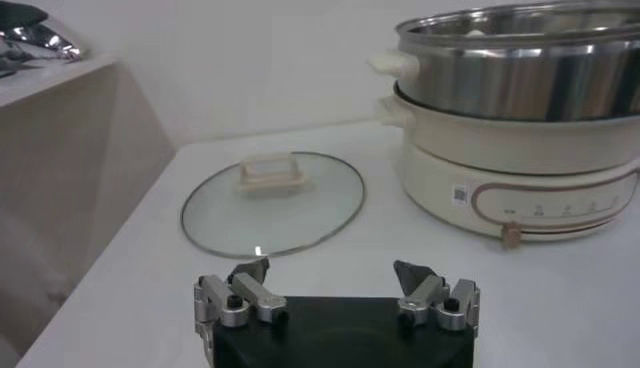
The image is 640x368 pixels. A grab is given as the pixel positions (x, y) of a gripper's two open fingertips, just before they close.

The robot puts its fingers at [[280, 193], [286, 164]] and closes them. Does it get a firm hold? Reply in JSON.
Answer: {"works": true}

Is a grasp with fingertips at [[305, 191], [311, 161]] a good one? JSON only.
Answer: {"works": false, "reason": "slips"}

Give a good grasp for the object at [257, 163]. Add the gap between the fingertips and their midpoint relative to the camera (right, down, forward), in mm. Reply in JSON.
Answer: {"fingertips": [[274, 193], [303, 167]], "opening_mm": 80, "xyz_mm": [-48, -8, 500]}

